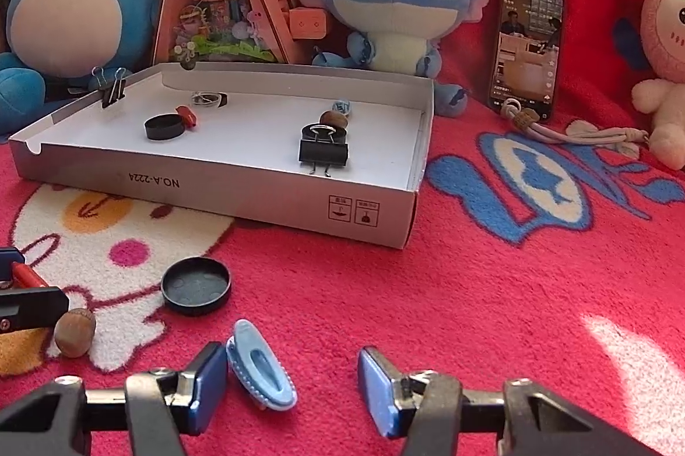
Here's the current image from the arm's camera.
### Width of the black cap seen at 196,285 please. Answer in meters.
Somewhere near 0.034 m.

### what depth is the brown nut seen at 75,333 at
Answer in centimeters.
The brown nut seen at 75,333 sits about 16.7 cm away.

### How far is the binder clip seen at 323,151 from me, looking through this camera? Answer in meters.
About 0.290 m.

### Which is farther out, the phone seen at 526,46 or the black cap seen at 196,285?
The phone is further.

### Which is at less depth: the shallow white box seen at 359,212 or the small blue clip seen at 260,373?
It's the small blue clip.

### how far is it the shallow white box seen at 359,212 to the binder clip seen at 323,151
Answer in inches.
My estimate is 3.5 in.

